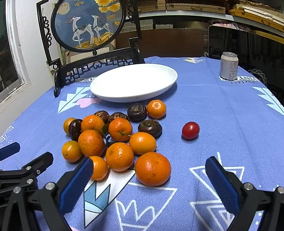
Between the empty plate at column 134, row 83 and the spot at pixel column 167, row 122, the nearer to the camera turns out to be the spot at pixel column 167, row 122.
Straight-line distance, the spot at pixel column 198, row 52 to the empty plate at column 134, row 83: 922 millimeters.
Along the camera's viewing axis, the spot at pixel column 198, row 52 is 1036 millimeters out.
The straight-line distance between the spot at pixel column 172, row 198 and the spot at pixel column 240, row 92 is 348 millimeters.
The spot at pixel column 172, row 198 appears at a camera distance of 143 millimeters.
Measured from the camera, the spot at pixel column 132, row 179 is 174 millimeters away.
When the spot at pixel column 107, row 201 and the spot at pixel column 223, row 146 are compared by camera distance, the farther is the spot at pixel column 223, row 146.
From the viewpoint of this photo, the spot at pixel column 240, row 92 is 316 millimeters away.
